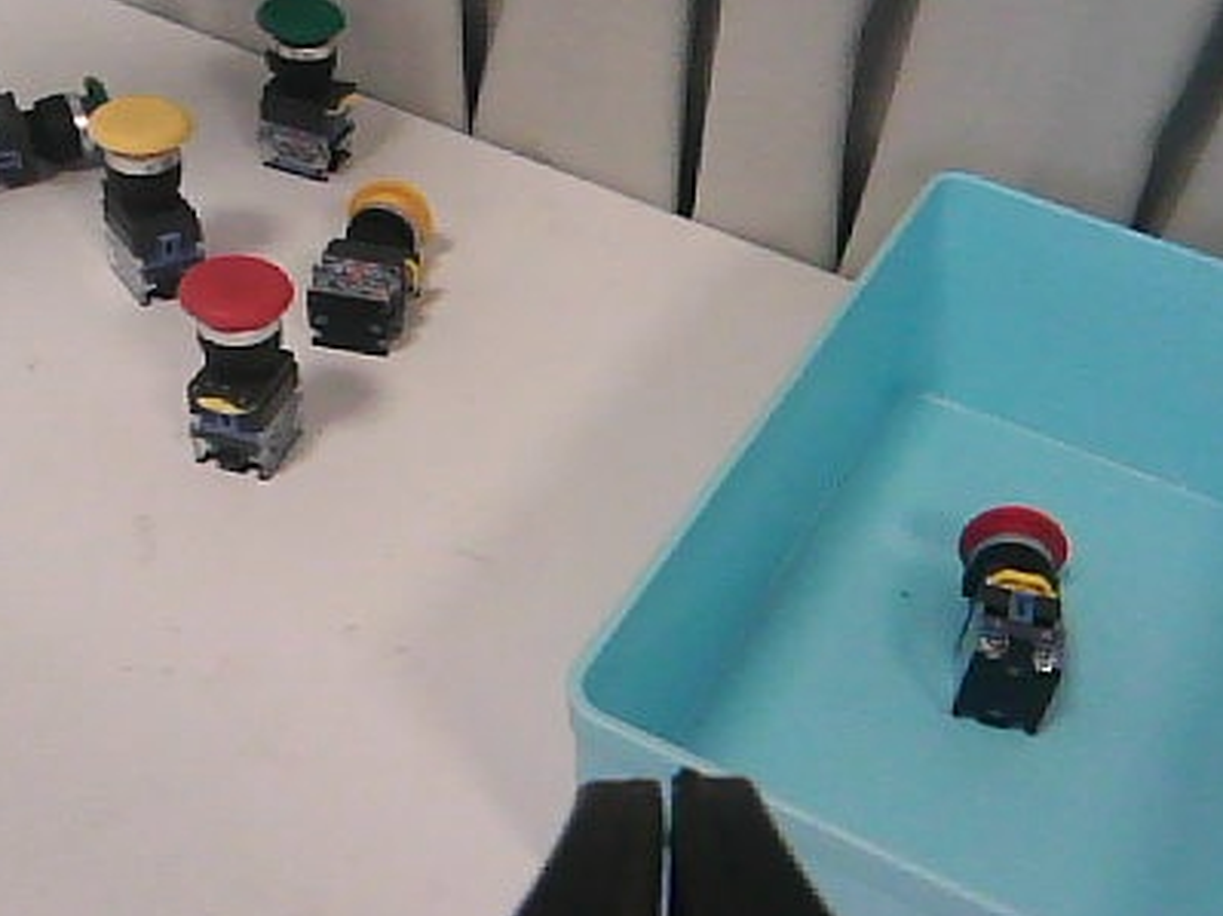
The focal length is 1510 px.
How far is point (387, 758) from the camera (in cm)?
47.9
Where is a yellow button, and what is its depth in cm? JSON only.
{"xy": [136, 124], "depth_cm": 58.2}
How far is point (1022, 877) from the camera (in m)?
0.470
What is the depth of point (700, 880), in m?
0.095
